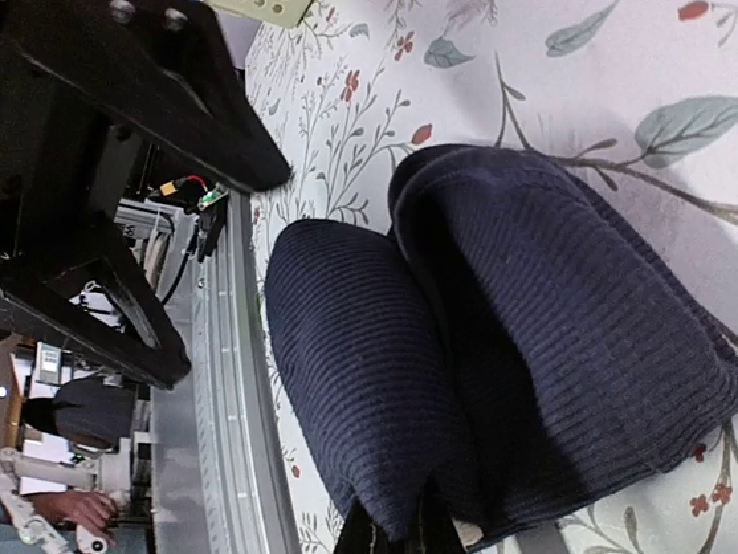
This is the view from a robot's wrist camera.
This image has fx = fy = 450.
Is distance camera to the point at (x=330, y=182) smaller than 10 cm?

No.

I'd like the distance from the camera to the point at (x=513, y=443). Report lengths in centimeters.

Approximately 8.7 cm.

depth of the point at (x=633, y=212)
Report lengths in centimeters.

Around 8.3 cm.

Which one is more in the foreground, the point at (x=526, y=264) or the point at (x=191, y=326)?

The point at (x=526, y=264).

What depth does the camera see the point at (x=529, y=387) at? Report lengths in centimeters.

Around 8.6 cm.

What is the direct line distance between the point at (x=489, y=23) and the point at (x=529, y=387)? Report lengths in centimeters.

approx 11.8 cm

